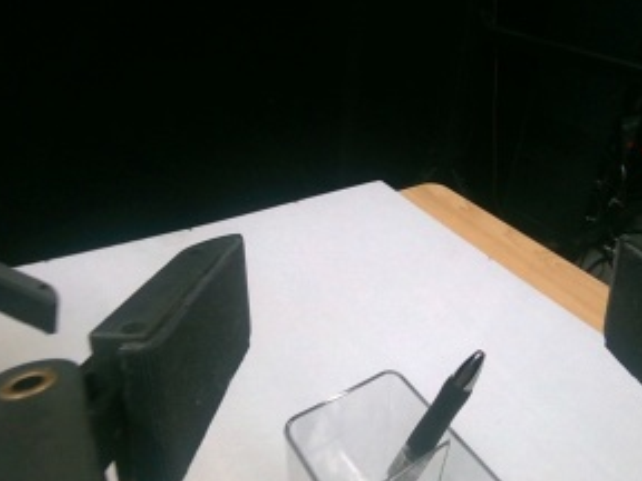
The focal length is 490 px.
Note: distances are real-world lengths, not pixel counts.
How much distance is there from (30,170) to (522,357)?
784mm

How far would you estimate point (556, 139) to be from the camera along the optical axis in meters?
1.469

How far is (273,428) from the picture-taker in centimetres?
32.7

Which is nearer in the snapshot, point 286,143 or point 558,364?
point 558,364

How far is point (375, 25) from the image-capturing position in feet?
3.552

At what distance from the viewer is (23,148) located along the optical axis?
794 millimetres

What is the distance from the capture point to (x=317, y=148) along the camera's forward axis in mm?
1129

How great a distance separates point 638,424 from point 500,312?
13.6 centimetres

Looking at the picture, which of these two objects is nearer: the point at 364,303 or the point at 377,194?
the point at 364,303

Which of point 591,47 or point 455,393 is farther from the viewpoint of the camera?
point 591,47

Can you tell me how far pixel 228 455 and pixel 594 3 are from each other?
1557 mm

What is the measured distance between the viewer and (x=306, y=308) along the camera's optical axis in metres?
0.427

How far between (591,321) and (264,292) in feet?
1.016

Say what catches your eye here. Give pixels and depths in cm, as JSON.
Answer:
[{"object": "organizer", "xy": [348, 442], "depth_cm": 23.4}]

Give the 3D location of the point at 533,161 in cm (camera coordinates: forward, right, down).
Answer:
(152.1, 70.0, -26.0)

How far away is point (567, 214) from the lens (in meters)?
1.565

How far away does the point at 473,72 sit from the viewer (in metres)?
1.333

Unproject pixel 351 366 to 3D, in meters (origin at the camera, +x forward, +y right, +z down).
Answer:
(0.373, 0.024, 0.096)
